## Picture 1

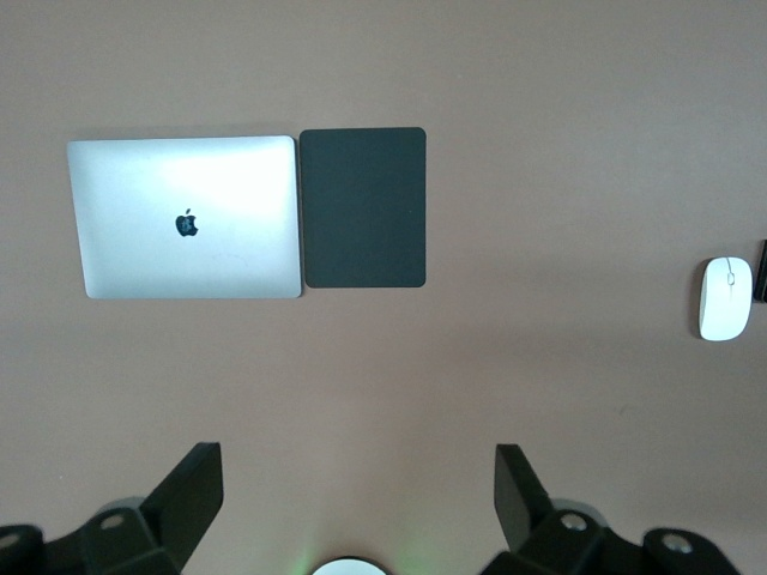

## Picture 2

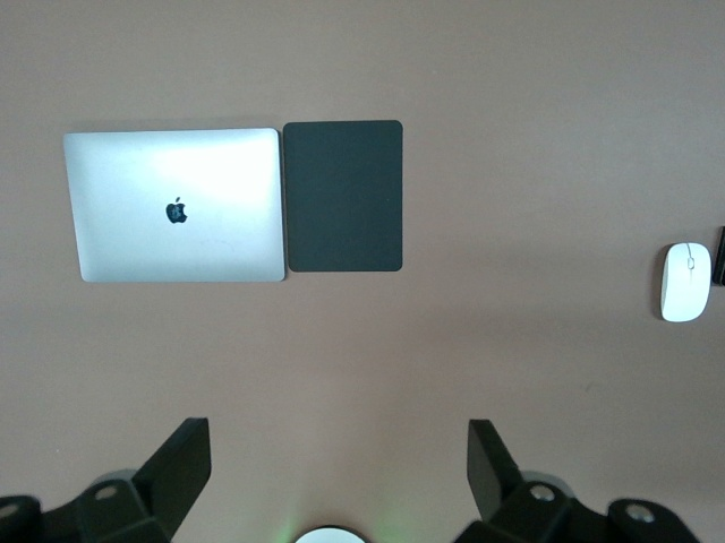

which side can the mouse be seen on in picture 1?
Right.
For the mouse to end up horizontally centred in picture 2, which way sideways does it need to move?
Left.
